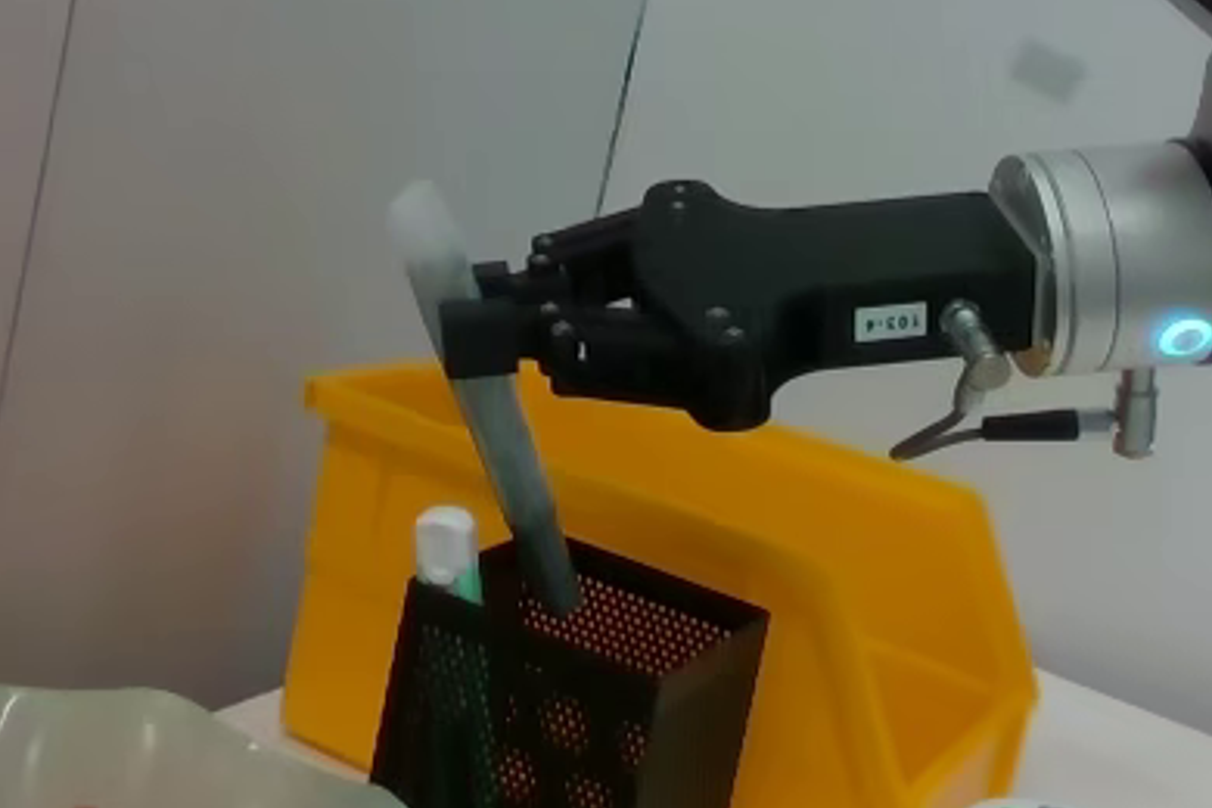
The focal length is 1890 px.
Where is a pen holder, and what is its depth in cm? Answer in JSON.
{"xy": [564, 750], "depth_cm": 44.2}
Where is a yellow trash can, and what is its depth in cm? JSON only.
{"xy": [846, 675], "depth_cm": 51.0}
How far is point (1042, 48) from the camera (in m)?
0.858
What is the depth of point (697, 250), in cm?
42.6
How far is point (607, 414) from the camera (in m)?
0.680
